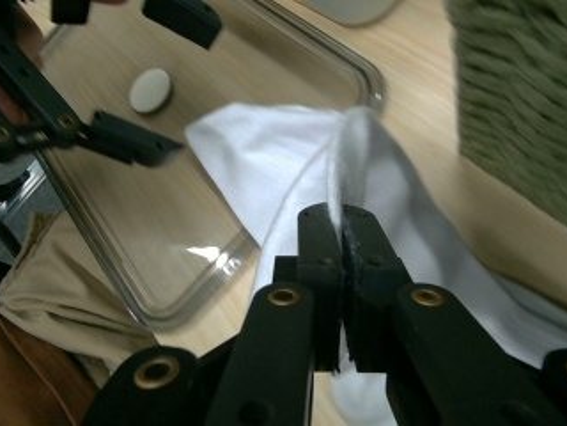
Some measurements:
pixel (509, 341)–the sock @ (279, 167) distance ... 13 centimeters
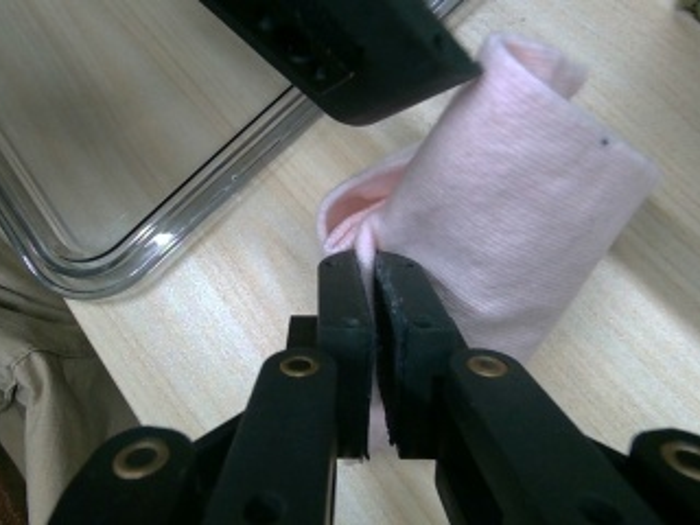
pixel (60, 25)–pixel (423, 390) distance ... 19 centimeters
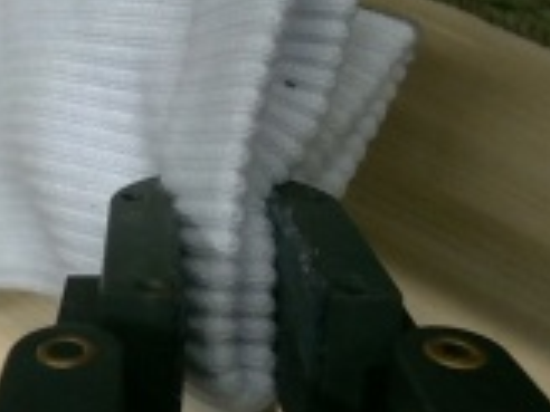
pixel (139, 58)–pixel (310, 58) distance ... 3 centimeters
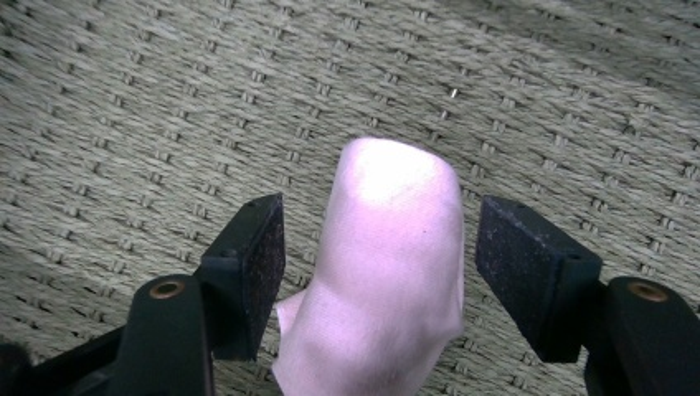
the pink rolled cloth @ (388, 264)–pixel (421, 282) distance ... 1 centimeter
